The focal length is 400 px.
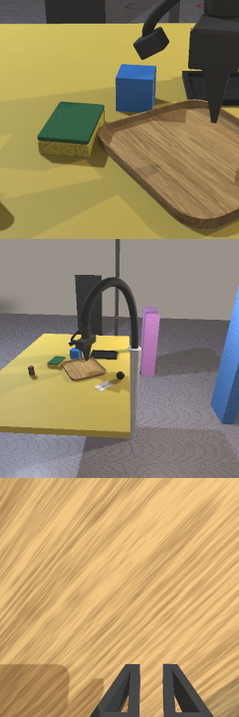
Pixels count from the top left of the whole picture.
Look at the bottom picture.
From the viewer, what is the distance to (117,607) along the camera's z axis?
0.15m

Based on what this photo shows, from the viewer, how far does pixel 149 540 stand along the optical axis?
133mm

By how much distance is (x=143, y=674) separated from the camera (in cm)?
16.8

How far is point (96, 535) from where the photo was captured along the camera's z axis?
0.13 m

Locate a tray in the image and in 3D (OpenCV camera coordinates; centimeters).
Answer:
[136, 549], at (0.6, -1.6, 13.6)
